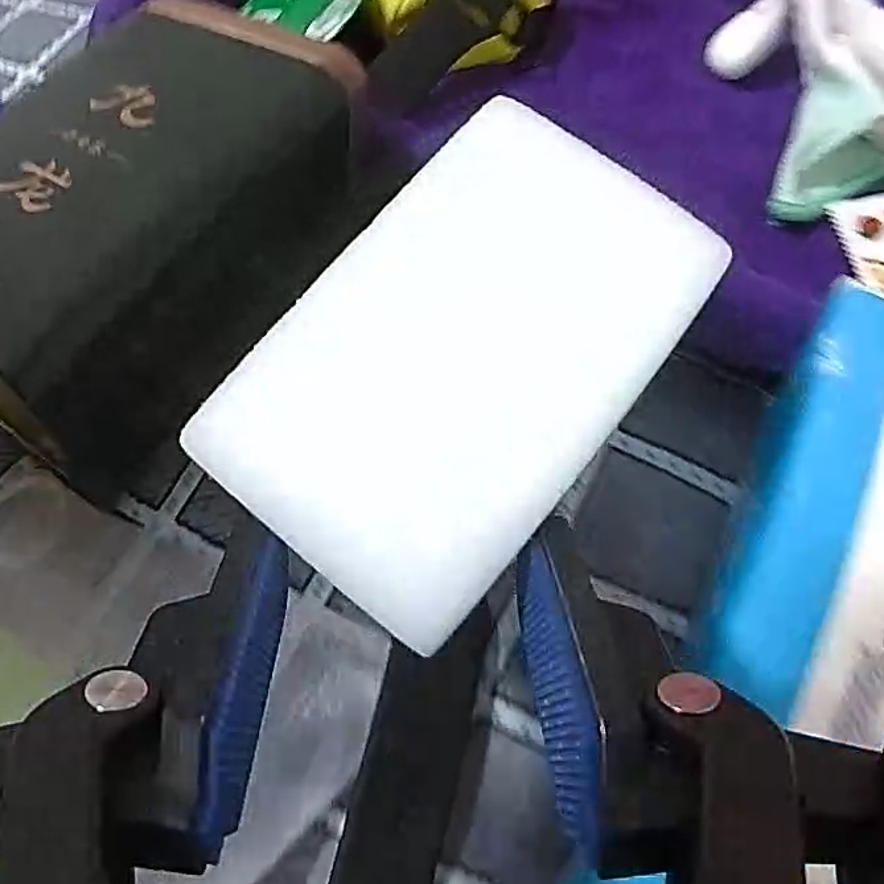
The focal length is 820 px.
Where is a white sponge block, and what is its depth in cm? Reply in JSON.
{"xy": [419, 412], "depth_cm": 11.3}
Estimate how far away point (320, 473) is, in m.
0.109
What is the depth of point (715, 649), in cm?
12.6
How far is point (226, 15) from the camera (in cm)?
21.3
